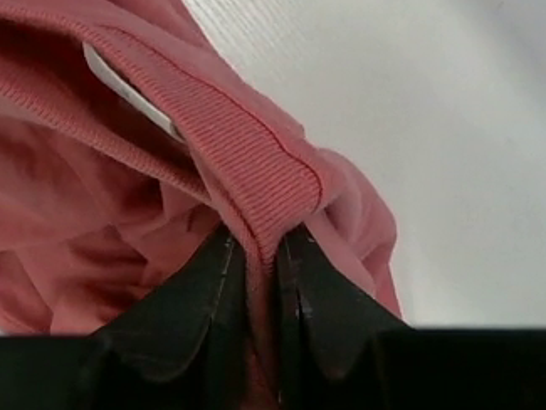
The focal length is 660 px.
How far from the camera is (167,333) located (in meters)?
0.083

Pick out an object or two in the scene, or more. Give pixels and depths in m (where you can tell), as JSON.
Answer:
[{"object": "small white label", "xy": [123, 84]}, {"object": "ribbed collar", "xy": [232, 138], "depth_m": 0.123}]

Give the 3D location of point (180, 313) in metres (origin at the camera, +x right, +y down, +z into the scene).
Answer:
(-0.012, 0.014, 0.091)

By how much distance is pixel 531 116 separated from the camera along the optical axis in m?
0.407

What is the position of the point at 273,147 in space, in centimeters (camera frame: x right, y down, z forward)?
(0.0, -1.1, 12.6)

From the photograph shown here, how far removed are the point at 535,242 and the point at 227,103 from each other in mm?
336

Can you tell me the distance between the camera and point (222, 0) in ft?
1.217

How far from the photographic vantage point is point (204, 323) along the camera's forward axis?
88 mm

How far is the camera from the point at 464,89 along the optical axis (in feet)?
1.307

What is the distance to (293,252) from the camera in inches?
4.68

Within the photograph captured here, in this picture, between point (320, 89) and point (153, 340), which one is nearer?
point (153, 340)

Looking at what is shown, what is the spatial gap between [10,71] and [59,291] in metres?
0.223

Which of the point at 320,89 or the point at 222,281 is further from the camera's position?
the point at 320,89

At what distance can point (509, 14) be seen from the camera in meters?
0.400

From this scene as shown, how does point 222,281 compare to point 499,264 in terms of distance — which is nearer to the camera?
point 222,281

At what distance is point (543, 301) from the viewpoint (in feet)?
1.361

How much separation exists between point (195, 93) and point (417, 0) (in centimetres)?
30.4

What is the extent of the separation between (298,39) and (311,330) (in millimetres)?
316
